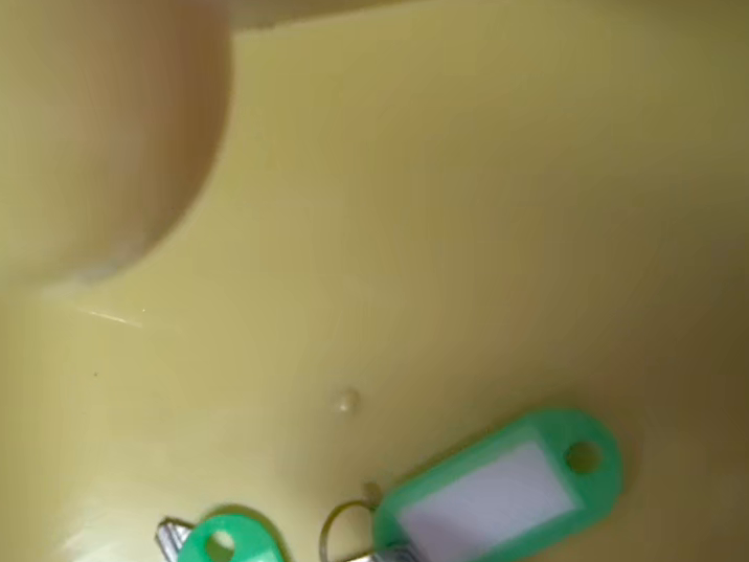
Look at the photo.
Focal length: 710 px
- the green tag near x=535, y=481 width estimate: 0.02 meters
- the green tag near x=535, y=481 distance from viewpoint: 0.13 meters
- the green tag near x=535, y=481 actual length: 0.04 meters
